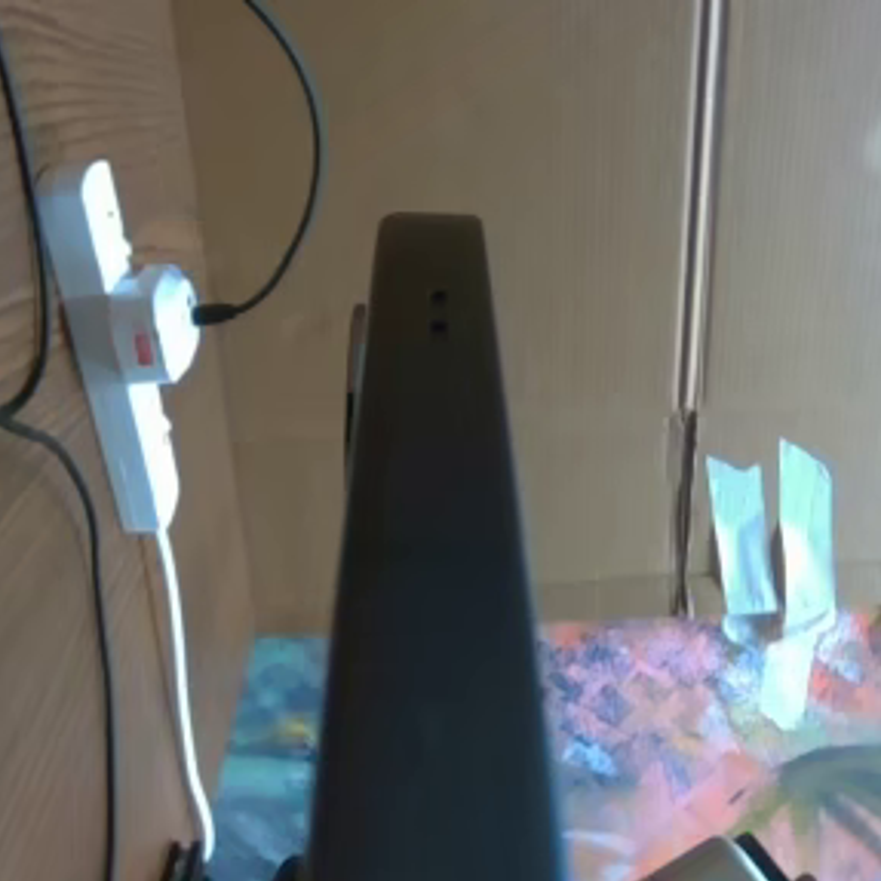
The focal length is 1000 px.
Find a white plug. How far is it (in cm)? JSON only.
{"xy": [130, 308], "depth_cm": 49.8}
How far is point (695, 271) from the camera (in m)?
0.91
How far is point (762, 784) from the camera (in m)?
1.18
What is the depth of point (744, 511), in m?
1.02
